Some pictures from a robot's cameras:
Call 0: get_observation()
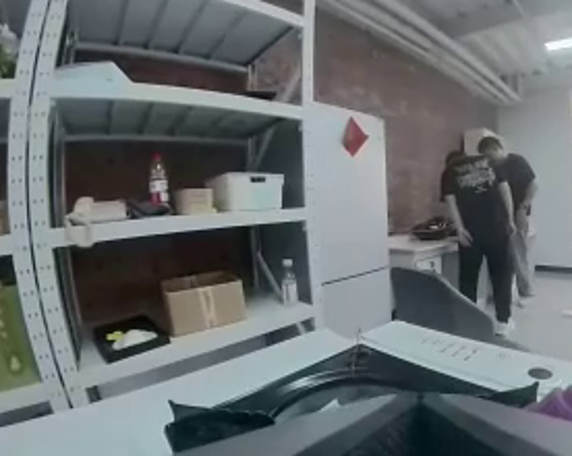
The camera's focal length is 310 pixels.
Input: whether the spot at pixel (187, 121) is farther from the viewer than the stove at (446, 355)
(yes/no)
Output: Yes
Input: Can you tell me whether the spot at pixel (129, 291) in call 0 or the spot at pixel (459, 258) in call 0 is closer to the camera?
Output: The spot at pixel (129, 291) in call 0
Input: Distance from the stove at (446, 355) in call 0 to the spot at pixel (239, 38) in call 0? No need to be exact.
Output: Roughly 1.6 meters
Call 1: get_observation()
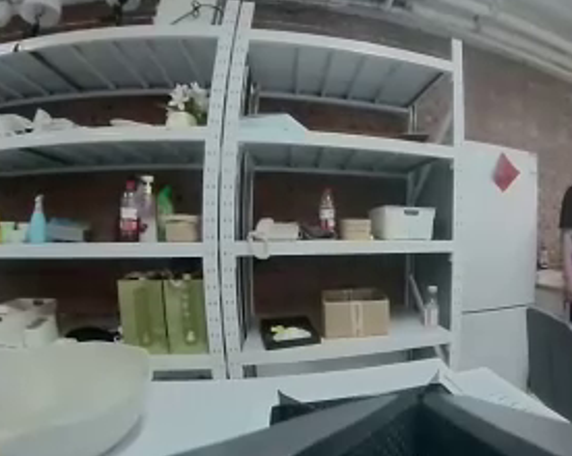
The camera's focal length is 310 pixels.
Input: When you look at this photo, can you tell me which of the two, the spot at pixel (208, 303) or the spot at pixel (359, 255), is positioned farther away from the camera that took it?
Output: The spot at pixel (359, 255)
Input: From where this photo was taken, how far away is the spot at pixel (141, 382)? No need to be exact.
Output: Roughly 0.5 meters
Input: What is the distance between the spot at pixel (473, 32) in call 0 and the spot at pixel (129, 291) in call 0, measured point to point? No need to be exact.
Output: Roughly 3.4 meters
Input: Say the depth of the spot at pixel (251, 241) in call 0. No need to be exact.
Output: Roughly 1.9 meters
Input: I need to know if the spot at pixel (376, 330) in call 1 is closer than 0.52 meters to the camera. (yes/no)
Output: No
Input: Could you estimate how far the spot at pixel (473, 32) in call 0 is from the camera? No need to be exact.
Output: Roughly 2.4 meters
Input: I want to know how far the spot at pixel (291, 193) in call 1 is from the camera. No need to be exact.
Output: Roughly 1.8 meters
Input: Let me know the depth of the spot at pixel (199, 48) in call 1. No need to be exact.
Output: Roughly 1.3 meters
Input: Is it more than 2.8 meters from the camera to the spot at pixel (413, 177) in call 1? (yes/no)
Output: No
